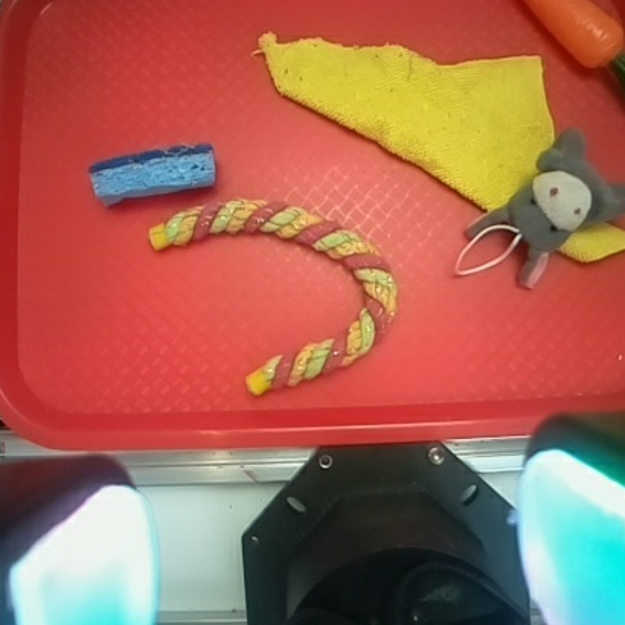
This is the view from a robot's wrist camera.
| yellow cloth pixel | column 444, row 115 |
| gray animal pixel | column 561, row 208 |
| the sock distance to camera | not in view |
| blue sponge position in the image | column 153, row 173 |
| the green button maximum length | not in frame |
| red tray position in the image | column 31, row 243 |
